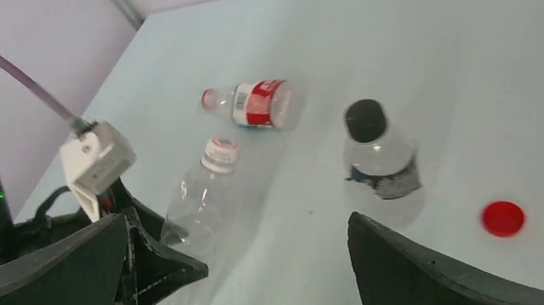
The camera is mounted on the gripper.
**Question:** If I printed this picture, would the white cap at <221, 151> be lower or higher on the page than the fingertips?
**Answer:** higher

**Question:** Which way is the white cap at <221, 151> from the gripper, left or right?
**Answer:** left

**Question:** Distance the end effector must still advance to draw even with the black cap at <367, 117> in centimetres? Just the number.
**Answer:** 13.1

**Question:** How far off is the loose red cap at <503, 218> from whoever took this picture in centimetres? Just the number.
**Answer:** 33.5

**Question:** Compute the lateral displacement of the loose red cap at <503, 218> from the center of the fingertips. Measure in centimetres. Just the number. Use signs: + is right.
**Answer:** 23.6

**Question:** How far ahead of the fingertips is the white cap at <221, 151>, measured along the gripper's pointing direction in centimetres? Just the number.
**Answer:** 14.4

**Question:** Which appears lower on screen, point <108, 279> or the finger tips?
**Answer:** point <108, 279>

